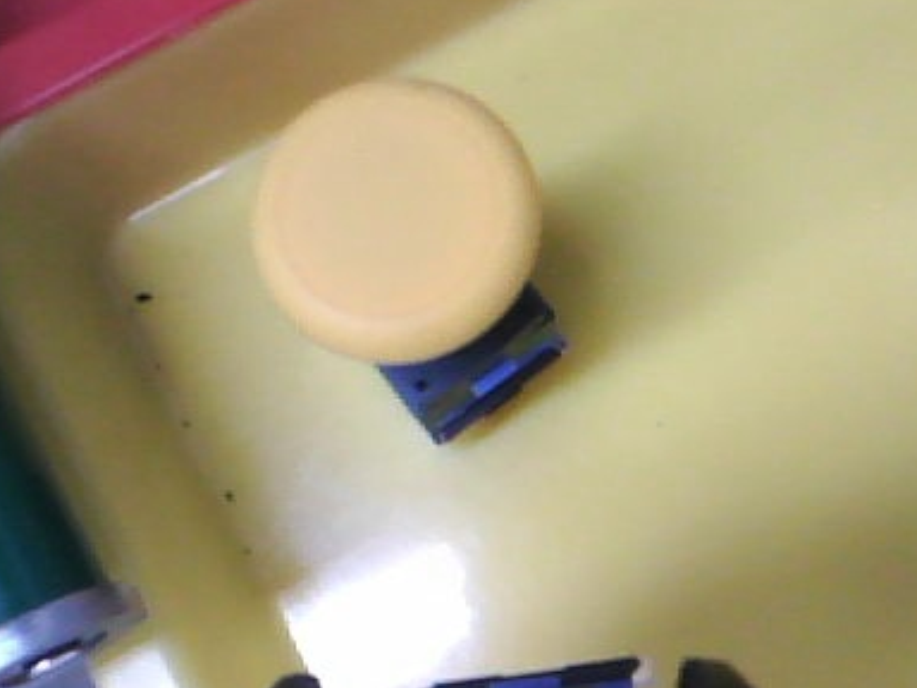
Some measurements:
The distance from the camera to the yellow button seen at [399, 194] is 16 centimeters.
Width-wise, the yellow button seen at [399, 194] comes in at 4 centimeters.
